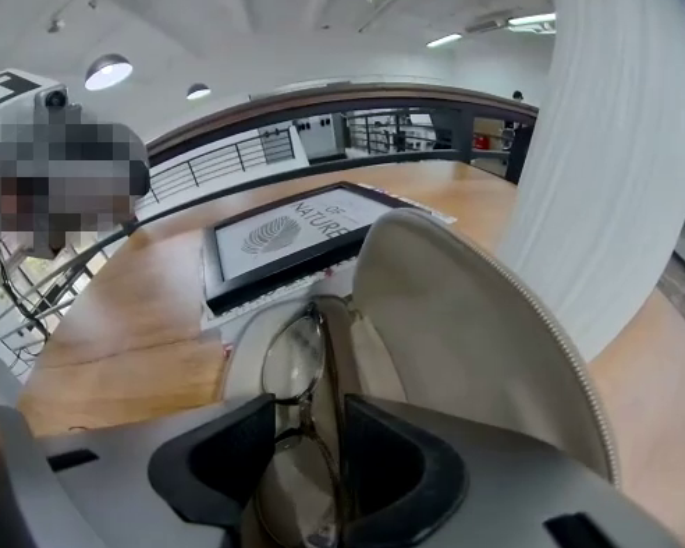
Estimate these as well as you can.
By my estimate, the surface at 369,106 is 56.2 cm from the camera.
Measured in 3D, the distance from the surface at 205,396 to the surface at 369,106 is 76.7 cm.
From the viewpoint of this photo, the surface at 287,251 is 17.0 cm away.
The picture puts the surface at 300,268 at a depth of 15.4 cm.
Along the camera's viewing axis, the surface at 163,250 is 31.3 cm out.
The depth of the surface at 198,179 is 494.3 cm.
The surface at 205,396 appears at a camera distance of 11.8 cm.
